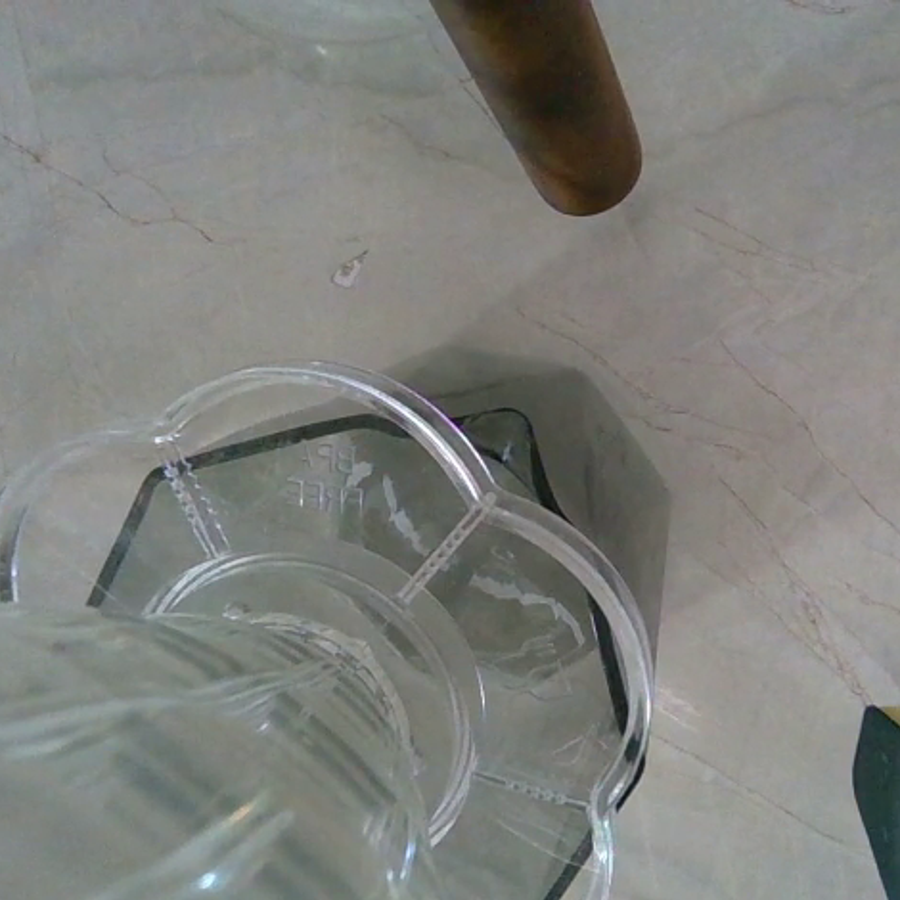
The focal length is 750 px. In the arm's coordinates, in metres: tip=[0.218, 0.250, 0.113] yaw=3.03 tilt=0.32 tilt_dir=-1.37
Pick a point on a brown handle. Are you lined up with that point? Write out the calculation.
Brown handle: at (535, 56)
Going straight down, the gripper lands at: (604, 537)
Offset right in the image ≈ -0.006 m
Offset up in the image ≈ 0.091 m
Image right, in the arm's axes = (cos(yaw), sin(yaw)) = (cos(3.03), sin(3.03)) = (-0.994, 0.111)
Image up, in the arm's axes = (-sin(yaw), cos(yaw)) = (-0.111, -0.994)
Move = offset right × image right + offset up × image up = -0.006 × (-0.994, 0.111) + 0.091 × (-0.111, -0.994) = (-0.004, -0.091) m
New position = tip + move = (0.218, 0.250) + (-0.004, -0.091) = (0.214, 0.159) m
Length of the move = √((-0.004)² + (-0.091)²) = 0.091 m
Lined up (within 0.02 m)? 0.091 ≥ 0.02, so no
